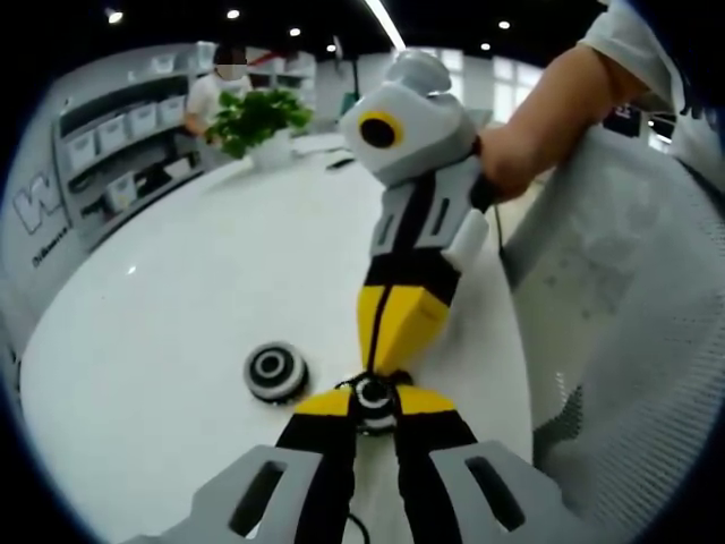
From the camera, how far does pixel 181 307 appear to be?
0.203 meters

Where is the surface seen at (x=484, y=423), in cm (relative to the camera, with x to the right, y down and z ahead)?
(6.9, 8.7, 11.4)

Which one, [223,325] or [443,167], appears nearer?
[443,167]

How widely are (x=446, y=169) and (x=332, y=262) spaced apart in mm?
153

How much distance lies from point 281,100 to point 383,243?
0.713m

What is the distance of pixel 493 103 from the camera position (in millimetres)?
3009

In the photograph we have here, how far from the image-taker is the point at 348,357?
0.159 metres

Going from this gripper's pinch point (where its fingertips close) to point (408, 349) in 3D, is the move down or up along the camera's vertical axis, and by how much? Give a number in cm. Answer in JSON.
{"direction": "up", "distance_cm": 2.3}

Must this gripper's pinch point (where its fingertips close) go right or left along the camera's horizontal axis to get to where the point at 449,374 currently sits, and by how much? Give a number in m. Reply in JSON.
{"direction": "right", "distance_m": 0.049}

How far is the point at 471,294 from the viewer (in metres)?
0.201

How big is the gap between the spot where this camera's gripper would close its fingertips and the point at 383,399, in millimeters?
7

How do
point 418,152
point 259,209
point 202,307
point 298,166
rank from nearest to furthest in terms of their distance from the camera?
1. point 418,152
2. point 202,307
3. point 259,209
4. point 298,166

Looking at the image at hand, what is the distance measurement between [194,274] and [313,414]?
0.270m

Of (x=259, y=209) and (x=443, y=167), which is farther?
(x=259, y=209)

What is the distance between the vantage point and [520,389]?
127 mm

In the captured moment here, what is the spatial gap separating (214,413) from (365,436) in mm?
104

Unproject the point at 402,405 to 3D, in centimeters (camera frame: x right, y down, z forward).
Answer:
(1.4, 5.1, 8.8)

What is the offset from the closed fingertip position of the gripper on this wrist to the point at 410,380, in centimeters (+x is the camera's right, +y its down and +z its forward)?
(2.1, 0.0, 1.3)

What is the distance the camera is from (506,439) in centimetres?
10.2

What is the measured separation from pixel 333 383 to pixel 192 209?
23.86 inches

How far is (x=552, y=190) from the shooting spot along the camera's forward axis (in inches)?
7.33

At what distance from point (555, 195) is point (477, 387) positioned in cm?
20.5

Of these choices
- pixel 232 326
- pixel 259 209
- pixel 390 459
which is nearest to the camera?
pixel 390 459

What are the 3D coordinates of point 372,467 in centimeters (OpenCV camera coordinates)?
(0.2, 10.2, 10.1)

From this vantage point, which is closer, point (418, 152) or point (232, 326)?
point (418, 152)

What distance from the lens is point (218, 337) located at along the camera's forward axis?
6.83 inches

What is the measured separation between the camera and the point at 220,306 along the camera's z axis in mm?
203
